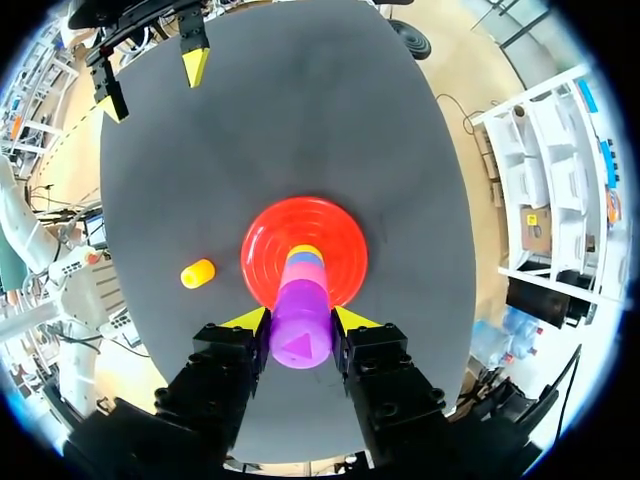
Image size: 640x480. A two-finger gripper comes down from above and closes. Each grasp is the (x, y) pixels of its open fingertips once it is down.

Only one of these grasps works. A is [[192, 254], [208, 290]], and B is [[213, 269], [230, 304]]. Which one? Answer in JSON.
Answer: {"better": "A", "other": "slips"}

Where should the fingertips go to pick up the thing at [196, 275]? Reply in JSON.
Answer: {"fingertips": [[192, 256], [209, 287]]}

